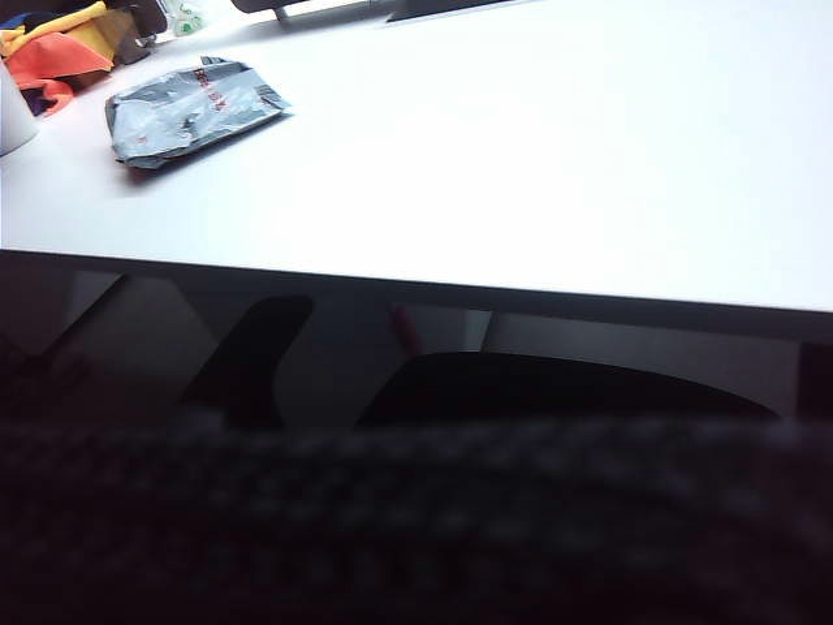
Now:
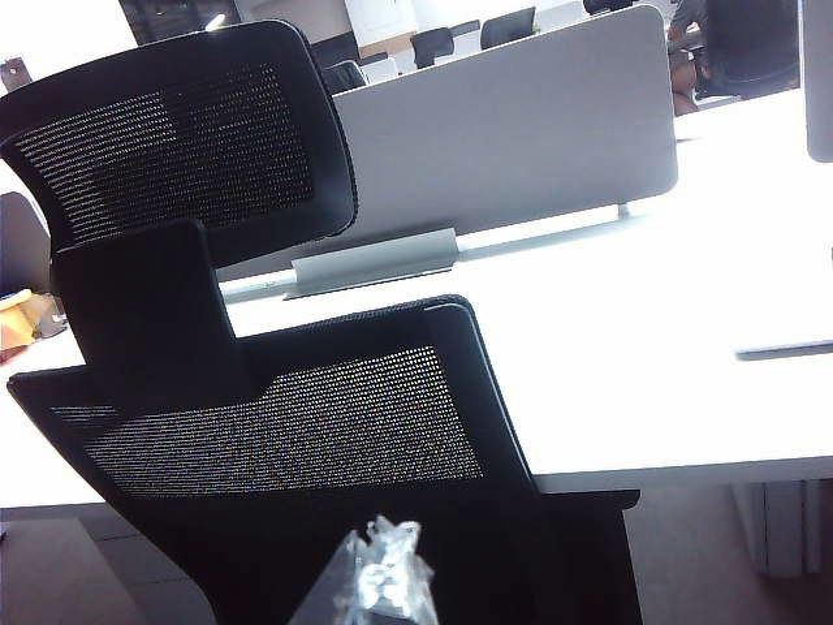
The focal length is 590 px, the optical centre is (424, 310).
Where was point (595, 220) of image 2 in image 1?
out of view
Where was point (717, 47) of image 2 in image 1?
out of view
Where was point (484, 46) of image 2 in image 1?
out of view
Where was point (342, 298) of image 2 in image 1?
[465, 20]
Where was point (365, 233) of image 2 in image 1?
out of view
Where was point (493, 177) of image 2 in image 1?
out of view
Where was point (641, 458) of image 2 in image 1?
out of view
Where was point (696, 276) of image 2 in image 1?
out of view
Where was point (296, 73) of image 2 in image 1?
out of view
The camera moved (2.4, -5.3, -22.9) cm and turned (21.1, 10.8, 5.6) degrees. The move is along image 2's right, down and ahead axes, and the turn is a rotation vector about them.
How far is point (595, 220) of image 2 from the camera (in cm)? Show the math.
Same point in image 1: out of view, so can't triangulate
Estimated depth ≈ 114.5 cm
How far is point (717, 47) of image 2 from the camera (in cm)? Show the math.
Same point in image 1: out of view, so can't triangulate
Estimated depth ≈ 311.0 cm
